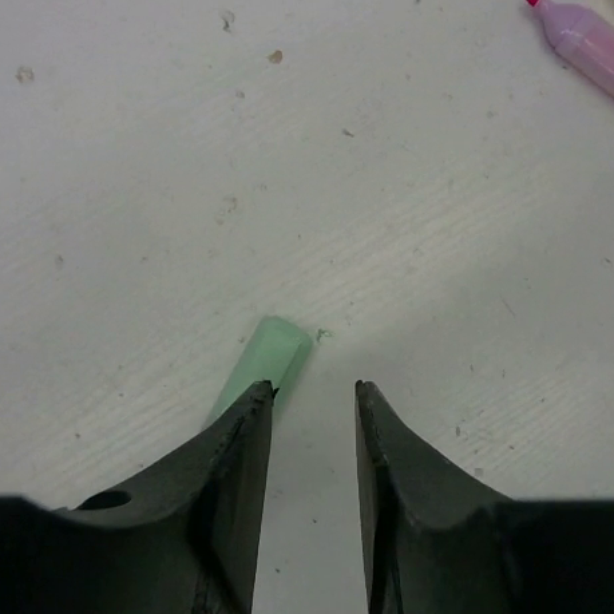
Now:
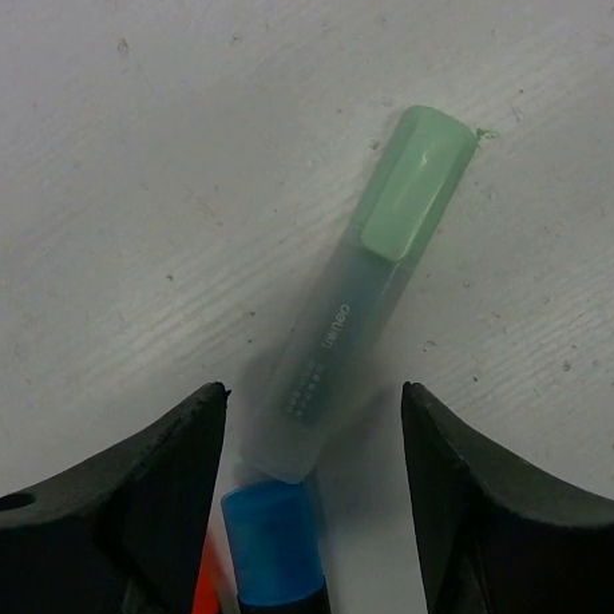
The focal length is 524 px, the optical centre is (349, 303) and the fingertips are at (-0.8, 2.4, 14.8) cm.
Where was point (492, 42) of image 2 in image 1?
[331, 268]
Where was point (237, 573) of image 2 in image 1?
out of view
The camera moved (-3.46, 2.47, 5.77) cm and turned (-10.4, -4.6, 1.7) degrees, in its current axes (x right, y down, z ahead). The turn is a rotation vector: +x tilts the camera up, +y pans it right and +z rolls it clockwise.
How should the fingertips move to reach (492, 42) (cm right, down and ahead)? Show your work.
Same point in image 1: (331, 268)
Lens distortion: small
Without the rotation = (331, 268) rotated by (10.4, 4.6, -1.7) degrees = (371, 170)
Shift in y = 170 - 42 = 128 px
Pixels from centre = 170 - 303 = -133 px
Depth = (focal length * move down - pixels from centre * move ahead) / shift = (524 * 2.47 - (-133) * 5.77) / 128 = (1294.28 - (-767.41)) / 128 = 2061.69 / 128 = 16.1 cm
Right of the camera = (x - centre x) * depth / focal length = (492 - 349) * 16.1 / 524 = 4.4 cm
Down from the camera = (y - centre y) * depth / focal length = (42 - 303) * 16.1 / 524 = -8.0 cm
Offset = (right, down, depth) - fingertips = (4.4, -8.0, 16.1) - (-0.8, 2.4, 14.8) = (5.2, -10.4, 1.3) cm
Between the fingers? no
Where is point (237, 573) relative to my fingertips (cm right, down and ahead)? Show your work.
Same point in image 1: out of view, so can't triangulate
Depth by eye: about 15.7 cm
Right of the camera = (x - centre x) * depth / focal length = (237 - 349) * 15.7 / 524 = -3.4 cm
Down from the camera = (y - centre y) * depth / focal length = (573 - 303) * 15.7 / 524 = 8.1 cm
Offset = (right, down, depth) - fingertips = (-3.4, 8.1, 15.7) - (-0.8, 2.4, 14.8) = (-2.6, 5.7, 0.9) cm
Between the fingers? no
